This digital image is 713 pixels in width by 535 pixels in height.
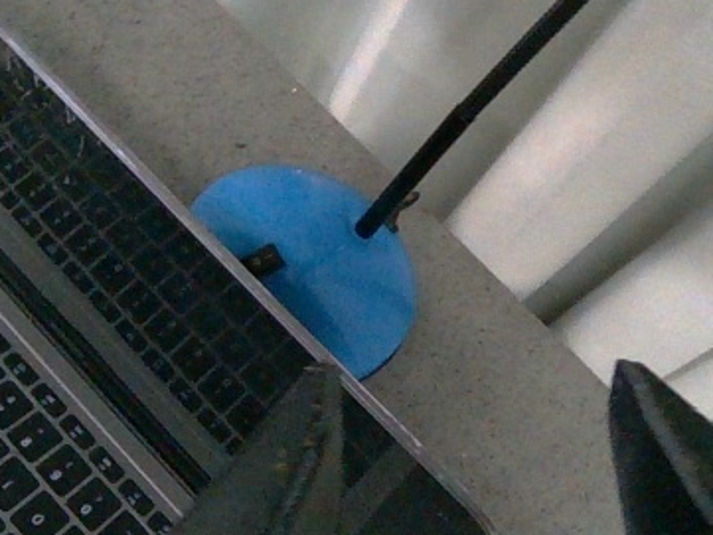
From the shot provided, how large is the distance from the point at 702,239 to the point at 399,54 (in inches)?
8.01

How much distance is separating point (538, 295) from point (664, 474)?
1.455 feet

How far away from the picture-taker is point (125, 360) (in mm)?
380

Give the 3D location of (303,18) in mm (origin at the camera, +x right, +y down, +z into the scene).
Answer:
(-38, -177, 550)

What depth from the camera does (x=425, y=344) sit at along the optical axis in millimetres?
457

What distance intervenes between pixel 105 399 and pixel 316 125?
0.234 metres

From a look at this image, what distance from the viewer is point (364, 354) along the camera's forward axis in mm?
423

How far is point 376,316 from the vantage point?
43.3cm

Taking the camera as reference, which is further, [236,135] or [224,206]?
[236,135]

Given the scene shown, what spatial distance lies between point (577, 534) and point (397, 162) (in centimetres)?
25.5

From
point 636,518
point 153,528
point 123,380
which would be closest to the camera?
point 636,518

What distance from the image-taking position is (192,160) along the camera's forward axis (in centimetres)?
46.0

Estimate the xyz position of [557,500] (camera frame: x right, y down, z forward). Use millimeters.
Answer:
(111, 128, 437)

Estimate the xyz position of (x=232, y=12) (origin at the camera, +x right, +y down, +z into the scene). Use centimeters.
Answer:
(-8.8, -18.2, 55.3)

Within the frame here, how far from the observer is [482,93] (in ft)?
1.148

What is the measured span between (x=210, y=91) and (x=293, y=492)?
1.470 ft

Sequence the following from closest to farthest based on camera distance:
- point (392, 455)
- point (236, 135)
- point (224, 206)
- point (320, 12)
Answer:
point (392, 455)
point (224, 206)
point (236, 135)
point (320, 12)

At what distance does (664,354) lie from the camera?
17.89 inches

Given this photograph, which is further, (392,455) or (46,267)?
(46,267)

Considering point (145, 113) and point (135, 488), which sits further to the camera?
point (145, 113)

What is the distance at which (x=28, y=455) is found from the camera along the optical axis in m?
0.334

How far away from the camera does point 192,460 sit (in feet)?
1.175

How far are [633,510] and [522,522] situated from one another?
1.132ft
